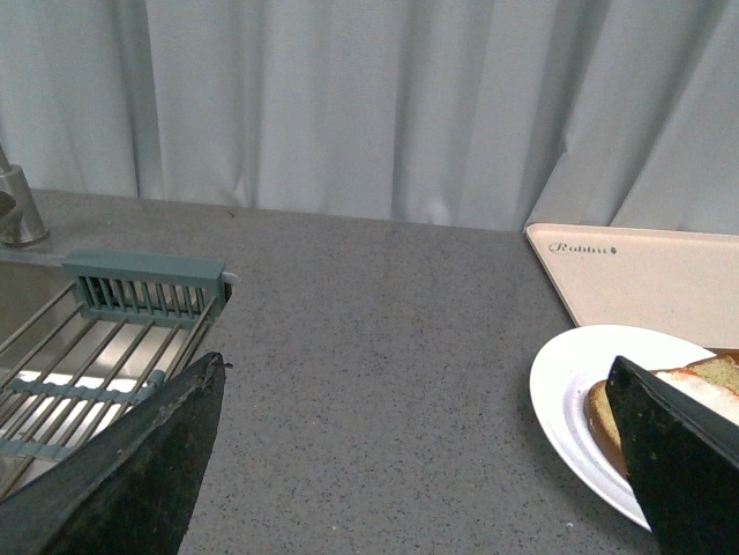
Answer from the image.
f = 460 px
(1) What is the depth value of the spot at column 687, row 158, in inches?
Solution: approximately 25 inches
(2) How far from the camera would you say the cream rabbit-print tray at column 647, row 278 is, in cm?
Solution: approximately 61 centimetres
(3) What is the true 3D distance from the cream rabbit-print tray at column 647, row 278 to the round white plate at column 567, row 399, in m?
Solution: approximately 0.31 metres
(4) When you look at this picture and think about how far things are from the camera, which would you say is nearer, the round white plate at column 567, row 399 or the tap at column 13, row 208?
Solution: the round white plate
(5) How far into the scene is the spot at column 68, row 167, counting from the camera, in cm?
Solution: approximately 69 centimetres
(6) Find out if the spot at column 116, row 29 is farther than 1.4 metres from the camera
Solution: no
